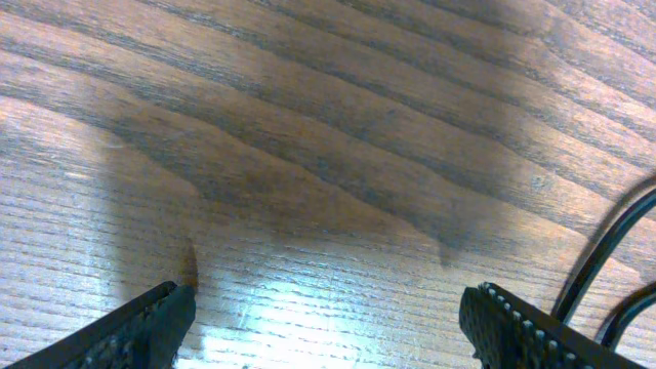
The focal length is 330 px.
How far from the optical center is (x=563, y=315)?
0.392ft

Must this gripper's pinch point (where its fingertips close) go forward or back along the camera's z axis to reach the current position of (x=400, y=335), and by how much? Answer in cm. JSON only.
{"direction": "forward", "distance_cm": 1.8}

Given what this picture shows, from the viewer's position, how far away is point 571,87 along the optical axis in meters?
0.11

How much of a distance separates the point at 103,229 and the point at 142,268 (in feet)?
0.05

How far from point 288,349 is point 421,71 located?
97 mm

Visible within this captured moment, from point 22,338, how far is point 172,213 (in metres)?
0.06

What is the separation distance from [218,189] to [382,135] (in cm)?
5.1

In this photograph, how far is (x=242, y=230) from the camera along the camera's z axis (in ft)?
0.33

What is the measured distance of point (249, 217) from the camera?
0.324 feet

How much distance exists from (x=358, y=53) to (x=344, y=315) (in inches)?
3.21

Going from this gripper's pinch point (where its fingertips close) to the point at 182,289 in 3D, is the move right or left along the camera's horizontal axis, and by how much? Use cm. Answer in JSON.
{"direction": "left", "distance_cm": 4.2}

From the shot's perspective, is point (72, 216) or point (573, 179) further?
point (573, 179)

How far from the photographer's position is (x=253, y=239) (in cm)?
10.0

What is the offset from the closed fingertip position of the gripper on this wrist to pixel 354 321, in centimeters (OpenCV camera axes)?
(0.9, 1.1, 1.5)

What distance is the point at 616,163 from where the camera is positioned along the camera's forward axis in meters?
0.11

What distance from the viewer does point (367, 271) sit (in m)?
0.11

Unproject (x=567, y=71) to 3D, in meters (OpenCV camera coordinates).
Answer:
(0.076, -0.036, 0.105)

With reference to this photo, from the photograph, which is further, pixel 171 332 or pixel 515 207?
pixel 515 207

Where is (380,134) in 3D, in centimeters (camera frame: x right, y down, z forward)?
(1.5, -1.5, 10.0)

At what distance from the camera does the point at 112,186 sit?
0.301 ft

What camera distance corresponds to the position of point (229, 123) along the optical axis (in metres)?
0.09

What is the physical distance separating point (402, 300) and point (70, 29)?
0.402ft

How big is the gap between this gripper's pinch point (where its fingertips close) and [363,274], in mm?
17

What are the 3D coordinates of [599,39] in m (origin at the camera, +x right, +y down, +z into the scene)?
(0.086, -0.046, 0.105)
